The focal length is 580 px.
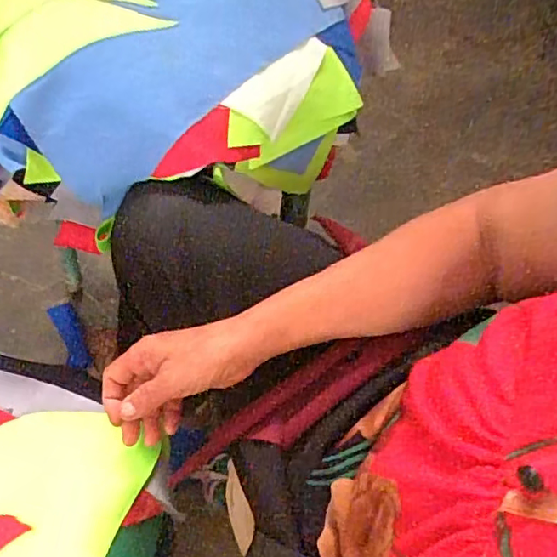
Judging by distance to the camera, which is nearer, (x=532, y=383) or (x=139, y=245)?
(x=532, y=383)

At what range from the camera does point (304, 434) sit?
0.457 metres

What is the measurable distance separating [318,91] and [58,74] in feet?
0.773

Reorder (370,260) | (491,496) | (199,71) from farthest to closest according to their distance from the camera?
1. (199,71)
2. (370,260)
3. (491,496)

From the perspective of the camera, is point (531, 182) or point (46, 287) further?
point (46, 287)

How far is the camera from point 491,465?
0.287 meters

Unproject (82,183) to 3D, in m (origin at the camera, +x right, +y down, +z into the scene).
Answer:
(-0.183, -0.088, 0.524)

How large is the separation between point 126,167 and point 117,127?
36 millimetres

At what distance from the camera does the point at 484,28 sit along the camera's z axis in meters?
1.271

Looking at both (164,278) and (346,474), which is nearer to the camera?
(346,474)

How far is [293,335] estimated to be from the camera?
1.464 ft

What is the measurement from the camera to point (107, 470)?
0.533 m

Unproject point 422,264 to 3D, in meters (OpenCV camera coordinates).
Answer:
(0.101, -0.008, 0.443)

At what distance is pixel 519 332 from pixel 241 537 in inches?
13.82

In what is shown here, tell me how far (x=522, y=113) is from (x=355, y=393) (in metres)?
1.115

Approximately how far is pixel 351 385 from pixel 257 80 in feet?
0.918

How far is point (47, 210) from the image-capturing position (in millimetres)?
563

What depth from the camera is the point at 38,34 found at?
527 millimetres

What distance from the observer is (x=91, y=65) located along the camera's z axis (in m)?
0.485

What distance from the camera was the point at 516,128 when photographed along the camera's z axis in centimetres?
140.2

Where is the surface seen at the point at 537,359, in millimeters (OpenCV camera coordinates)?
(122, 40, 296)

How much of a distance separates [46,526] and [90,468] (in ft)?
0.218

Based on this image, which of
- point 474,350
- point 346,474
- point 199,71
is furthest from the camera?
point 199,71
